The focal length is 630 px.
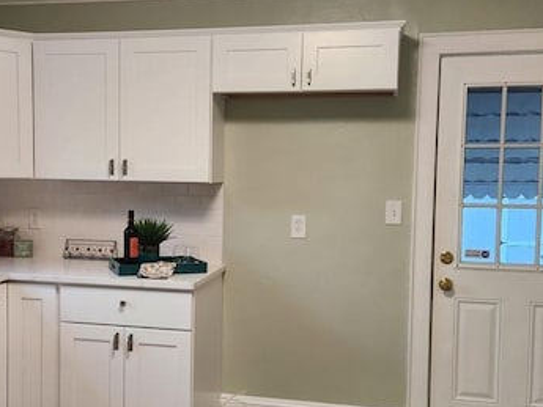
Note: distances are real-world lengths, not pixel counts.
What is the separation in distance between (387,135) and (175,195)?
119 centimetres

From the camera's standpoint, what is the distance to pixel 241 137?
3.42 metres

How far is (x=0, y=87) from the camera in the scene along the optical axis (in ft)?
10.6

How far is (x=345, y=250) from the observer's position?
3.35 meters

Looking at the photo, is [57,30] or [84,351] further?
[57,30]

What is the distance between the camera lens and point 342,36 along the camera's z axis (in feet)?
9.99

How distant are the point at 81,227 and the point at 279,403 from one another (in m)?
1.50

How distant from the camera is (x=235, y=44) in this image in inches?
123

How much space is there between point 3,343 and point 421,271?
212cm

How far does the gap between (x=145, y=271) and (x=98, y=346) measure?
0.43 m

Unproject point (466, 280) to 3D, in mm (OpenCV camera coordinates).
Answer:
(984, 394, 3252)

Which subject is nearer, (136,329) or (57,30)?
(136,329)

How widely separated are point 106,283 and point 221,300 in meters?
0.71

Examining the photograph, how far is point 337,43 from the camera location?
3.05 m

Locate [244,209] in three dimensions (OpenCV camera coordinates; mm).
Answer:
(-149, 37, 3439)

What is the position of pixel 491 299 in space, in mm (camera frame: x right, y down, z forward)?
(1105, 486, 3236)

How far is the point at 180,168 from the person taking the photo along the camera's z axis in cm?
320

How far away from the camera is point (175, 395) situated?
2.94 metres

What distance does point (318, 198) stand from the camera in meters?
3.37

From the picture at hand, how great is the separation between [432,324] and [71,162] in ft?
6.76
